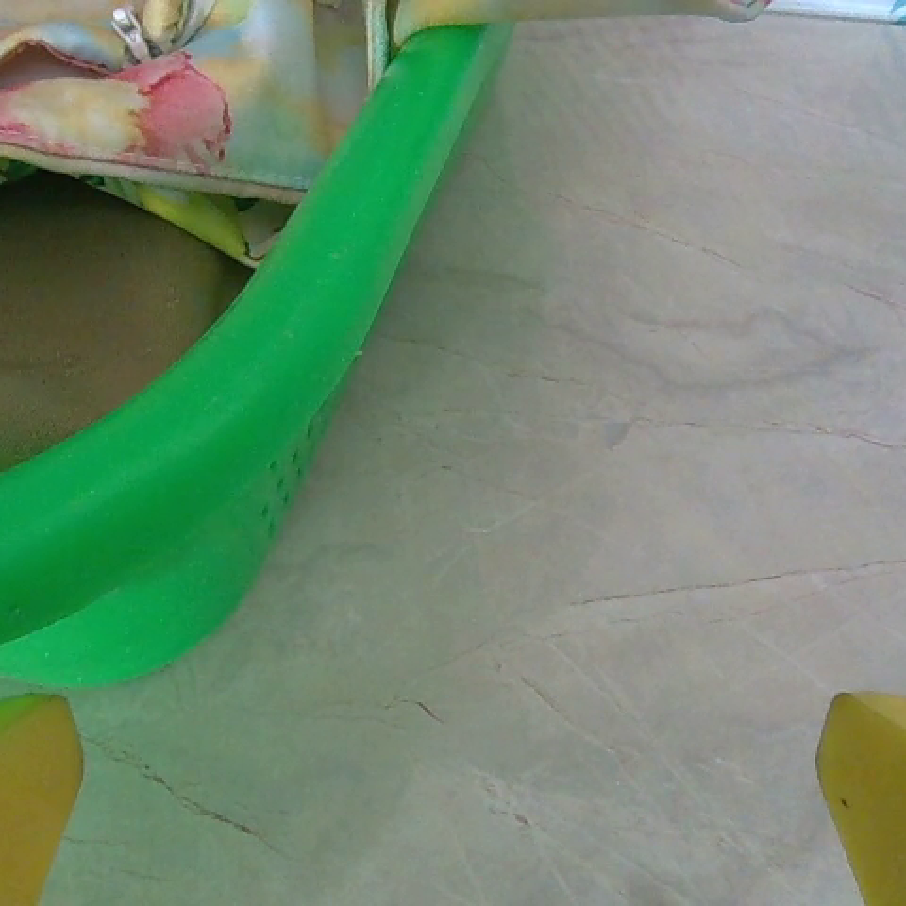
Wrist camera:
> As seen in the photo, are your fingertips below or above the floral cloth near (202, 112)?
below
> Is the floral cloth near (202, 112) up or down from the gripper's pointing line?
up
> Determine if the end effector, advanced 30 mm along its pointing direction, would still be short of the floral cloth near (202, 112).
yes
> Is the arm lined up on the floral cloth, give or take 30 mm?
no
